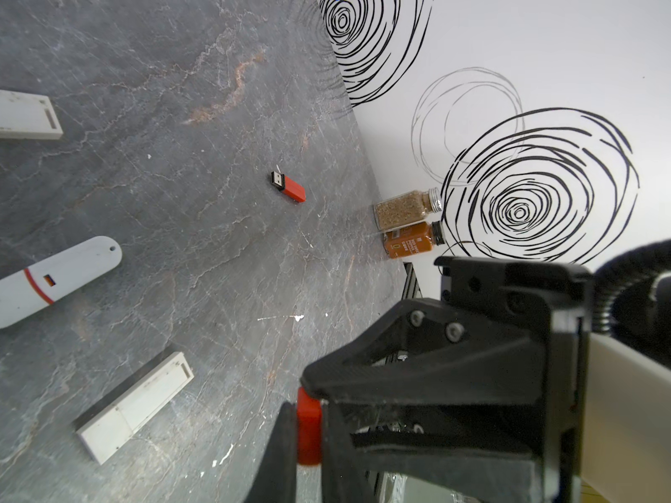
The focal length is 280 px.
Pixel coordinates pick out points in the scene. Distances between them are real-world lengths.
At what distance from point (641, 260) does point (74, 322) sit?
231mm

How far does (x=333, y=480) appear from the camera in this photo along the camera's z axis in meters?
0.062

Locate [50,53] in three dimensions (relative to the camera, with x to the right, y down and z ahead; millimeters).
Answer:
(-152, -99, 136)

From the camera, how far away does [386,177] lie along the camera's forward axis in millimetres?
666

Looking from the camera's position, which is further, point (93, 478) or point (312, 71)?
point (312, 71)

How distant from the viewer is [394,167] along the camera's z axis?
652mm

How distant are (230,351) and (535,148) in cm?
62.1

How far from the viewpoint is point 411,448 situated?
0.099 meters

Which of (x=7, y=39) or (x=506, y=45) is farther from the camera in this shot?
(x=506, y=45)

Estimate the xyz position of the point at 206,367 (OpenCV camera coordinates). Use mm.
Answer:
(-88, 73, 181)

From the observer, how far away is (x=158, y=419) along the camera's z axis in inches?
5.90

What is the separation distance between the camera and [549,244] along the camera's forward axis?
24.56 inches

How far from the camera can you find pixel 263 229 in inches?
10.27

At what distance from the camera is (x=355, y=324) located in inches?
15.49

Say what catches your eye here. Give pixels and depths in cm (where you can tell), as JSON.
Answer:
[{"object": "red band", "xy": [37, 288]}, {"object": "small red cover", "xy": [308, 423], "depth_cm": 8.5}, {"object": "red usb drive", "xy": [289, 188], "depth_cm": 30.0}]

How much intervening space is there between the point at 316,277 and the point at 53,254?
0.771ft

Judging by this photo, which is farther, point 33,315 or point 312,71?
point 312,71

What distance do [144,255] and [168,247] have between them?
1.6cm
